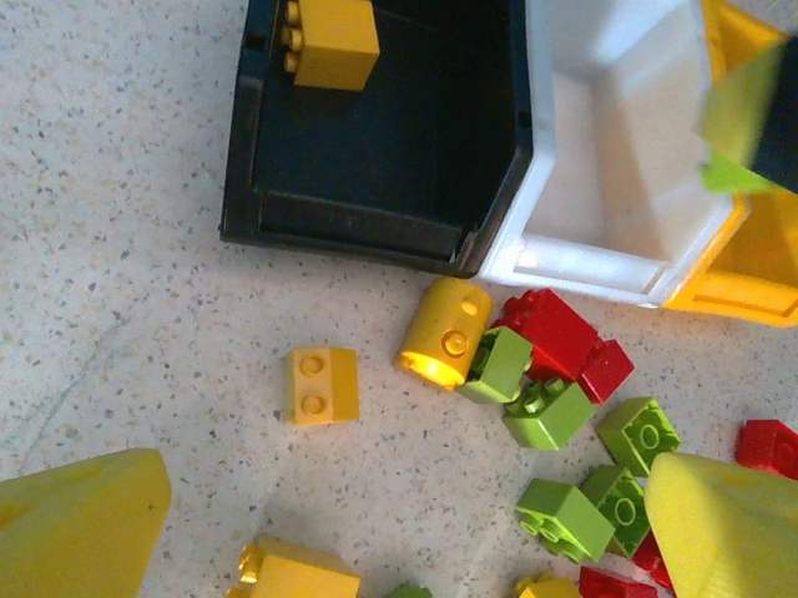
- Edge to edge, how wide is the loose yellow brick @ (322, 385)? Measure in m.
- It measures about 0.033 m.
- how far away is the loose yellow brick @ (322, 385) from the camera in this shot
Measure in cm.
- The camera is 20.0 cm from the loose yellow brick @ (322, 385).
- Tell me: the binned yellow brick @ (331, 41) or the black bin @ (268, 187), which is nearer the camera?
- Looks like the black bin.
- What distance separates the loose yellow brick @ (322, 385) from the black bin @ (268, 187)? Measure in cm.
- Around 8.3 cm, point to point.
